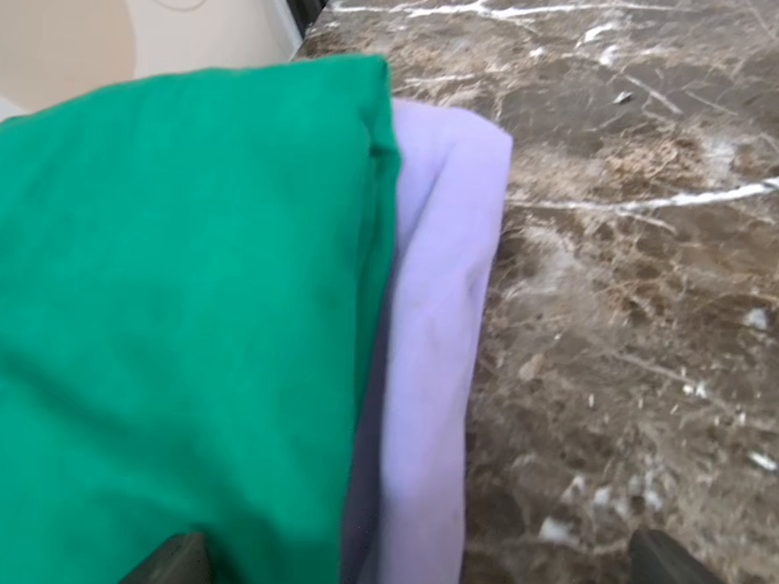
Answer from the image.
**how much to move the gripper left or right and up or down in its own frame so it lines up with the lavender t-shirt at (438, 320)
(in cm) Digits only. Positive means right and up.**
(0.7, 2.0)

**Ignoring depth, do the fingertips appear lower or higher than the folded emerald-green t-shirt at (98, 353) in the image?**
lower

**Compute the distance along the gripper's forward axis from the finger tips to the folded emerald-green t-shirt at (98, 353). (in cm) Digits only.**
3.8

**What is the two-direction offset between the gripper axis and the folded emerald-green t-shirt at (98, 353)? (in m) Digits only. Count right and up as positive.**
(-0.085, 0.023)

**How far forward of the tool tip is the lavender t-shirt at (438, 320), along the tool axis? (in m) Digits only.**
0.060

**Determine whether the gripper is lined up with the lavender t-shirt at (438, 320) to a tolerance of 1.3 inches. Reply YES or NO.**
YES

